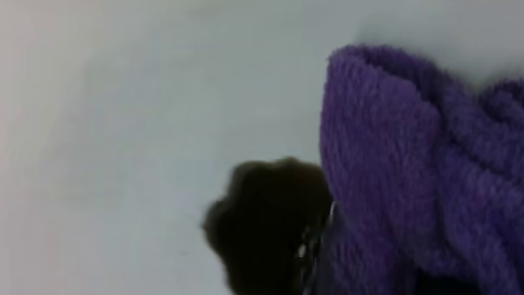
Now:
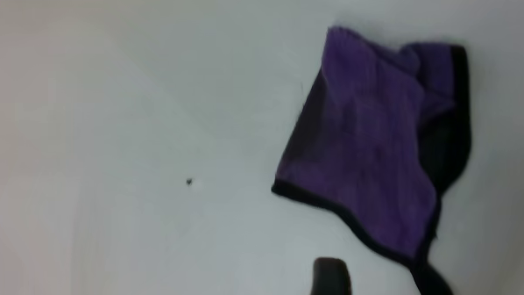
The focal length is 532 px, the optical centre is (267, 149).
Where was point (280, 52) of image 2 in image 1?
out of view
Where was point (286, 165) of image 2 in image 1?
out of view
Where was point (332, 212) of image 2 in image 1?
out of view
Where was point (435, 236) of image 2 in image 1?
out of view
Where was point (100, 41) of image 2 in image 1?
out of view
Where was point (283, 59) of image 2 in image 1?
out of view
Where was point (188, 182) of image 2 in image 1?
out of view
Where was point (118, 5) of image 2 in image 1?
out of view
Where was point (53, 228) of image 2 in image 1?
out of view
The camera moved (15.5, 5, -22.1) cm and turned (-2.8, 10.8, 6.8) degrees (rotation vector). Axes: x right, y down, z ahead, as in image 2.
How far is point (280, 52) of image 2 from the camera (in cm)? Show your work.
In image 1: out of view, so can't triangulate
Depth ~ 32.8 cm
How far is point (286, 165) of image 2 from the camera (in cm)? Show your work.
In image 1: out of view, so can't triangulate
Depth ~ 33.9 cm
